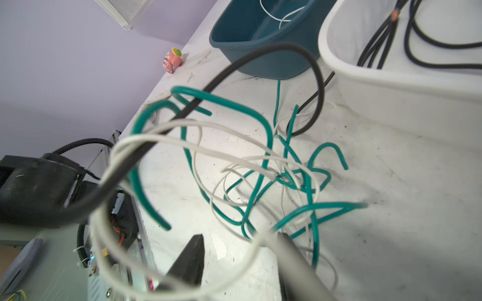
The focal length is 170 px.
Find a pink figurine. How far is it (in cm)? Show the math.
Pixel: (173, 60)
Opposite edges: (164, 69), (181, 52)
Size in pixels = sqrt((181 - 164)^2 + (69 - 52)^2) = 24 px
Real size: about 6.1 cm
Depth = focal length * real size / size in pixels = 170 * 6.1 / 24 = 43.2 cm
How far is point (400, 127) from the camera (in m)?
0.122
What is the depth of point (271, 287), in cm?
13.1
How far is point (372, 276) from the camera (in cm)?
10.4
